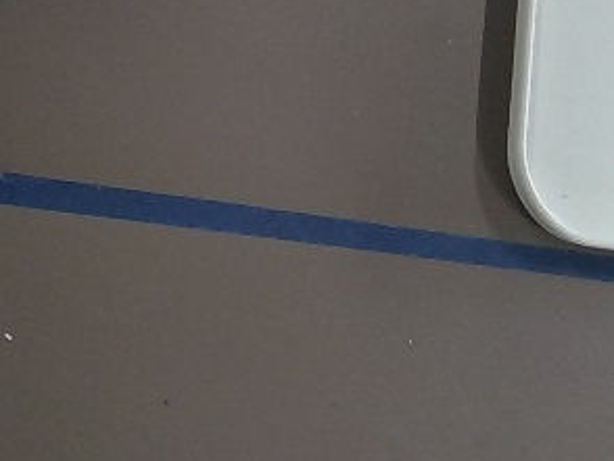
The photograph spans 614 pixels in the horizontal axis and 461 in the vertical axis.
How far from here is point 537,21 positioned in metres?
0.36

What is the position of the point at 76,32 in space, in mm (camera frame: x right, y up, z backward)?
(-71, 61, -294)

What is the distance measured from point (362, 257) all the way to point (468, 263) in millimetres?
42

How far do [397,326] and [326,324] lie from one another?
2.7 cm

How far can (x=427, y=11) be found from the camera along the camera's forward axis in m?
0.35

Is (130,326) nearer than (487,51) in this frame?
Yes

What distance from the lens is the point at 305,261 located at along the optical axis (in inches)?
12.76

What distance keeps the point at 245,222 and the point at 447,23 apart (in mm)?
106

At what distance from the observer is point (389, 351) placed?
1.103 ft

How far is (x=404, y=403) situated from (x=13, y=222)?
0.14m

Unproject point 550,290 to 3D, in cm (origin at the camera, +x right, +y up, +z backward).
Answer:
(8.8, -2.2, -36.4)

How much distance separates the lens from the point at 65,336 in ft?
0.95

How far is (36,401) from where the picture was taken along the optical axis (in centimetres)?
28.7

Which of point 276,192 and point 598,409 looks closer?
point 276,192

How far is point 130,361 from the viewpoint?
299 mm

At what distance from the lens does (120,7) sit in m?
0.30

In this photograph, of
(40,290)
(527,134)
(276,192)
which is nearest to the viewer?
(40,290)

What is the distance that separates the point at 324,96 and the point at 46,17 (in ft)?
0.31

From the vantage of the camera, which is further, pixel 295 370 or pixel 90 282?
pixel 295 370

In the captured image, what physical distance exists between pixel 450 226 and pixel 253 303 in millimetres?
79

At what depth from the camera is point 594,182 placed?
1.215 feet

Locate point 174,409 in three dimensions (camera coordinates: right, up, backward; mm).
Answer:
(-41, -56, -304)

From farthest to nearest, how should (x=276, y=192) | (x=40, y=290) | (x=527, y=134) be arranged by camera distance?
1. (x=527, y=134)
2. (x=276, y=192)
3. (x=40, y=290)
